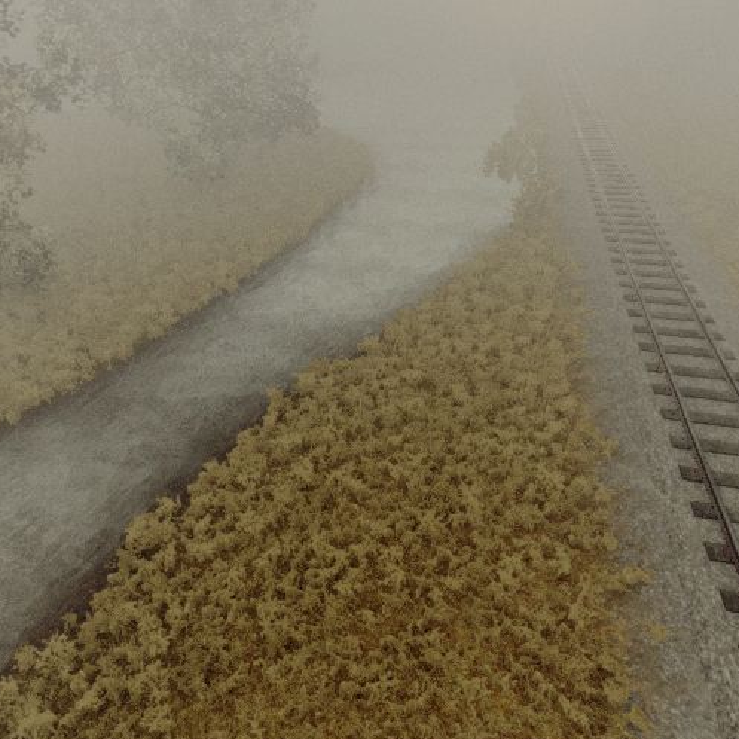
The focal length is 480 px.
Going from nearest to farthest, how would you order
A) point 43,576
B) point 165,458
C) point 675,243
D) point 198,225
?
point 43,576
point 165,458
point 675,243
point 198,225

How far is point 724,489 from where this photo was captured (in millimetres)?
10627

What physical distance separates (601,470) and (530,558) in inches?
117

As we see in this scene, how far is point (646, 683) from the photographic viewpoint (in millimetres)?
7929

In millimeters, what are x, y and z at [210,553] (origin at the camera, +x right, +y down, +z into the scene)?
(-3504, 4044, 10241)

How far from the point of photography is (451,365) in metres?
15.2

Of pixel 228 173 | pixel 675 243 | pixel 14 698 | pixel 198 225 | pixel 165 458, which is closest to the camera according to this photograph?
pixel 14 698

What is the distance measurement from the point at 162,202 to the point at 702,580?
2962 centimetres

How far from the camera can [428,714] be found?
801cm

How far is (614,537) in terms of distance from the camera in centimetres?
991

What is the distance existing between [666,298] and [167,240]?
21712 mm

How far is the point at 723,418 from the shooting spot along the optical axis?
12248 mm

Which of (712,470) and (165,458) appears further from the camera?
(165,458)

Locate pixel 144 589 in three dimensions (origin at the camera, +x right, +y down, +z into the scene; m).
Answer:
(-4.65, 4.54, 9.59)

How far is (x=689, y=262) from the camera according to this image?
19044 mm

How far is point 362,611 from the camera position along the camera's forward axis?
9.38 meters

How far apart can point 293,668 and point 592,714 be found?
5.09 meters

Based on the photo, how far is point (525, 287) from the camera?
1878 cm

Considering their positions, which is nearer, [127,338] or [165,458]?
[165,458]

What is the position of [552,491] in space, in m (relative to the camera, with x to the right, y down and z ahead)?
(4.30, 2.88, 11.30)

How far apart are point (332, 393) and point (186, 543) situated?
578 centimetres

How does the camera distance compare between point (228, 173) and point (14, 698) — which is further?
point (228, 173)

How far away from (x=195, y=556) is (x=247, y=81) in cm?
2593
